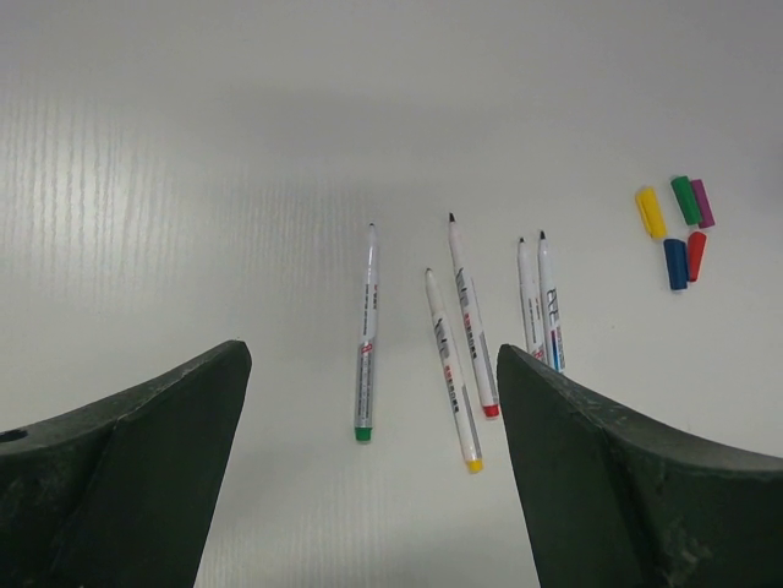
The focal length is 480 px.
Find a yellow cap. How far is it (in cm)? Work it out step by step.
Location: (653, 221)
Edges: (642, 187), (659, 238)
Span in pixels = sqrt((659 - 642)^2 + (238 - 187)^2) = 54 px
Physical span: about 4.3 cm
Depth = focal length * physical span / span in pixels = 480 * 4.3 / 54 = 38.2 cm
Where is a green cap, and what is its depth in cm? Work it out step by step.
Location: (680, 184)
Edges: (678, 176), (696, 223)
Span in pixels = sqrt((696 - 678)^2 + (223 - 176)^2) = 50 px
Physical span: about 4.2 cm
Depth = focal length * physical span / span in pixels = 480 * 4.2 / 50 = 40.3 cm
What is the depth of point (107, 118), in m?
0.257
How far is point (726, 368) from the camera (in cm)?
39.3
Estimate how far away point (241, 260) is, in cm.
27.1
